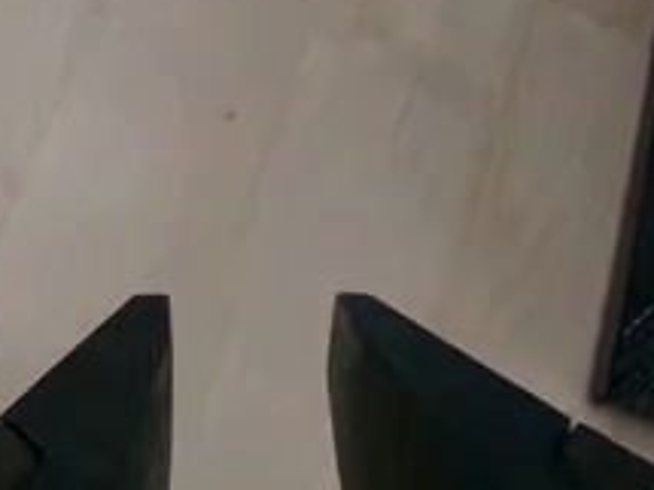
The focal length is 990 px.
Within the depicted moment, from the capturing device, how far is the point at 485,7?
0.850 ft

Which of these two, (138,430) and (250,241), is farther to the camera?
(250,241)

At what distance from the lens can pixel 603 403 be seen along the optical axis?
240 mm

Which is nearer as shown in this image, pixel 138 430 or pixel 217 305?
pixel 138 430

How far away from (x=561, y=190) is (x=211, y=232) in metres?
0.090

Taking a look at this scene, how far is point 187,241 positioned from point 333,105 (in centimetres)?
5.0

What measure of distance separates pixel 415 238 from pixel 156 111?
0.066 m

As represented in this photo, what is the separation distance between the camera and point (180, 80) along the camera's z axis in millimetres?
220

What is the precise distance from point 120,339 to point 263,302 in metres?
0.125

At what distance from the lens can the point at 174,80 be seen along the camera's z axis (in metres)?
0.219

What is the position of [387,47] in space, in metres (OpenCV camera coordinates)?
(0.014, -0.048, 0.244)

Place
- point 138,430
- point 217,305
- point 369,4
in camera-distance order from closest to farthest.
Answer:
point 138,430 → point 217,305 → point 369,4

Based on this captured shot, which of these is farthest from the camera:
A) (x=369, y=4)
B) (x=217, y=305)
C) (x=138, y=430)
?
(x=369, y=4)

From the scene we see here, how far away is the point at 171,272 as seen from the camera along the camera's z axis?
0.208m

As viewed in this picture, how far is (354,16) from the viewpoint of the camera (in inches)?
9.56

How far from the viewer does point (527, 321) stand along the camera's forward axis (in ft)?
0.787

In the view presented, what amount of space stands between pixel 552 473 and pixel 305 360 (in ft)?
0.476

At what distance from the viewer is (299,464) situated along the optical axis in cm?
20.9

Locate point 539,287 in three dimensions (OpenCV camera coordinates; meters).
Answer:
(0.048, 0.009, 0.244)

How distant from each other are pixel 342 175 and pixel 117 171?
0.053 m

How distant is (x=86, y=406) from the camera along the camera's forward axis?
76mm

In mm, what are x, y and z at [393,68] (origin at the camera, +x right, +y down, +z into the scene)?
(15, -43, 244)
